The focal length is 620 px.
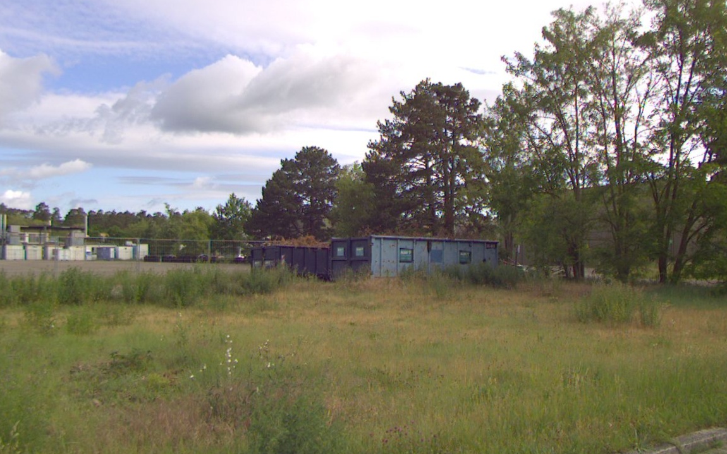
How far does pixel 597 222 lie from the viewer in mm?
22783

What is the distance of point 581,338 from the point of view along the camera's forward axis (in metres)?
10.1

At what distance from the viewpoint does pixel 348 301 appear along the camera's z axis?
48.1 feet

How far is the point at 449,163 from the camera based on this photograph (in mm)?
61832

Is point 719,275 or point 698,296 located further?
point 719,275

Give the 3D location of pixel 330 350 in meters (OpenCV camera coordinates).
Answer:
(-0.44, 1.59, 8.29)

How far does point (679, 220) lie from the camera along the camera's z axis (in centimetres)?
2100

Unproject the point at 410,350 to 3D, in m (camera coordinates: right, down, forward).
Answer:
(0.68, 1.73, 9.03)

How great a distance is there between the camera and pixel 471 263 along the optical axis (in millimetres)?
21740

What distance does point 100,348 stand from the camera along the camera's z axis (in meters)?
8.53

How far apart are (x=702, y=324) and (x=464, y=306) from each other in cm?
487

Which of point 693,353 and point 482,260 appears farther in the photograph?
point 482,260

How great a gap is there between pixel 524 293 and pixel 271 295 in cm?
738

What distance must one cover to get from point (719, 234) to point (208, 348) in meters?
17.1

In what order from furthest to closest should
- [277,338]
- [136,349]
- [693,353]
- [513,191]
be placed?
[513,191], [277,338], [136,349], [693,353]

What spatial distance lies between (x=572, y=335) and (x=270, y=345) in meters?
4.97

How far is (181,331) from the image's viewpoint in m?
9.38

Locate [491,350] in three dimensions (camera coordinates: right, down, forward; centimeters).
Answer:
(176, 165, 861)

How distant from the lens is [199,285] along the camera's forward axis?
16393 millimetres

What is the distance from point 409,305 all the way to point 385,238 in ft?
24.0

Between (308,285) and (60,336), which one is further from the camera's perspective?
(308,285)

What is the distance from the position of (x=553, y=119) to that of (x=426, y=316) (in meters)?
12.5

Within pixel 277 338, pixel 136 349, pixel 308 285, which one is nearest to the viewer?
pixel 136 349
